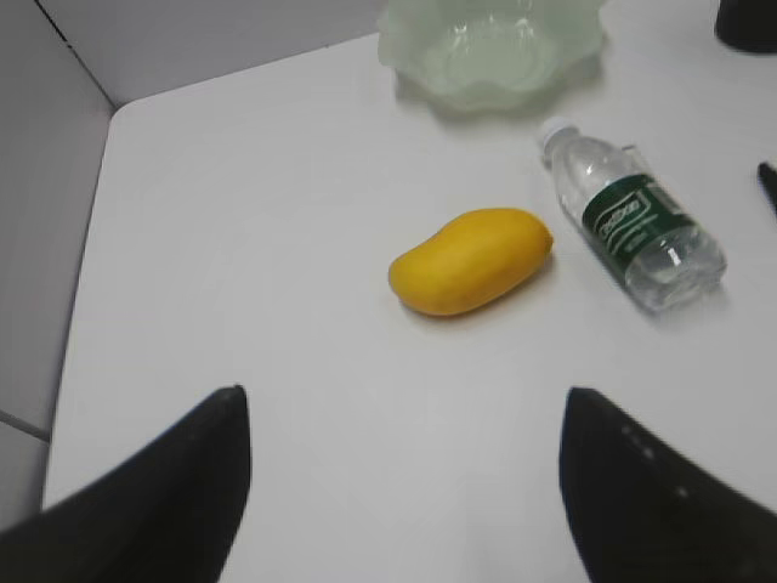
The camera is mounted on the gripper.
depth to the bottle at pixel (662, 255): 375 millimetres.
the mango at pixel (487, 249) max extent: 108 millimetres.
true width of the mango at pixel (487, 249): 63 millimetres.
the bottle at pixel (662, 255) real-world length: 172 millimetres.
